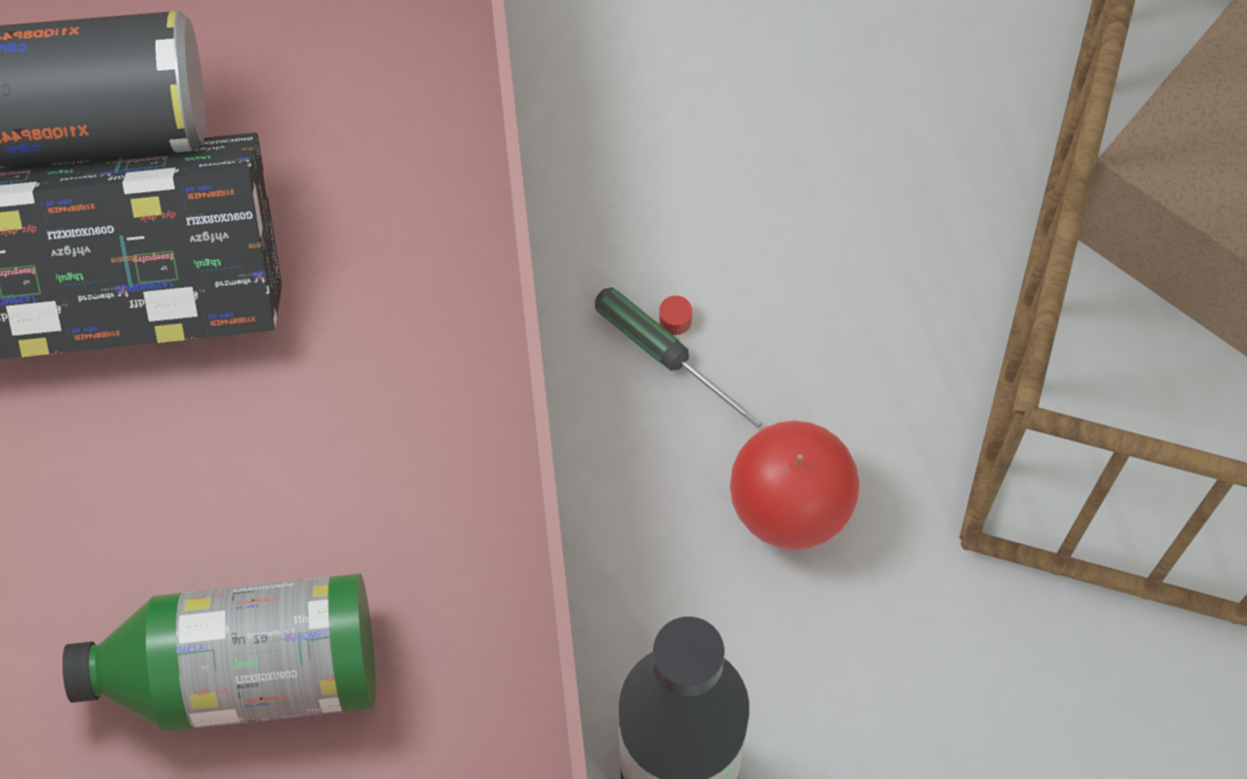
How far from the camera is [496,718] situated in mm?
1116

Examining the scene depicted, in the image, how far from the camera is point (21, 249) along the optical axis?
3.697 ft

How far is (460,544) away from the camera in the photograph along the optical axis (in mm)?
1153

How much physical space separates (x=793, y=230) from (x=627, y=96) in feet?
0.425

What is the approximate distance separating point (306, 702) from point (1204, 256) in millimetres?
527

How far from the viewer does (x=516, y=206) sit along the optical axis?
110.1 cm

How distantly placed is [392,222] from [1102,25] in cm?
41.3

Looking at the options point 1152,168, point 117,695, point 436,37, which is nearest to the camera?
point 117,695

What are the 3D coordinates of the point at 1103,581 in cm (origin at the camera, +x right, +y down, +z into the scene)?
(25.4, 10.2, 113.5)

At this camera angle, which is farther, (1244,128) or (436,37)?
(436,37)

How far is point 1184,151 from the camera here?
3.772 ft

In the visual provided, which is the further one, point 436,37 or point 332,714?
point 436,37

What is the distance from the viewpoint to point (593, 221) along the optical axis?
48.52 inches

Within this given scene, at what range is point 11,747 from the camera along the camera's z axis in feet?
3.647

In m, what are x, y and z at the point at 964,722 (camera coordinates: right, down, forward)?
(0.178, 0.173, 1.117)

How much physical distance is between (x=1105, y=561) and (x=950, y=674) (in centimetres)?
10.7

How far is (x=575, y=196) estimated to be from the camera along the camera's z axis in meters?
1.239

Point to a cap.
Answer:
[675,315]
